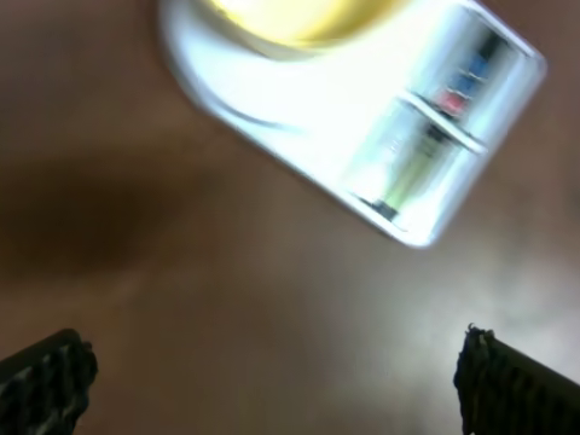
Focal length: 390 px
Query: please estimate depth for the point at (412, 225)
Answer in millimeters. Tell me briefly.
Result: Roughly 248 millimeters from the viewpoint.
Query: depth from camera for the point at (476, 311)
Answer in millimeters. Tell me briefly.
Result: Its depth is about 265 millimeters.
Query: Tell me the distance from the camera to the point at (294, 326). Answer in millimeters. Tell me briefly.
Result: Roughly 257 millimeters.
Query: Camera distance of the point at (238, 90)? Answer in millimeters. Tell me briefly.
Result: Maybe 224 millimeters.
Query: How far is the point at (233, 418) from me, looking through this camera? Answer in millimeters. Tell me briefly.
Result: Close to 252 millimeters.
Query: how far away is the point at (415, 209) from the camera in this shot
Answer in millimeters. Tell me briefly.
Result: Its depth is about 249 millimeters.
Query: Guess how far the point at (90, 302) is from the lens. Answer in millimeters. Tell me briefly.
Result: The depth is 251 millimeters.
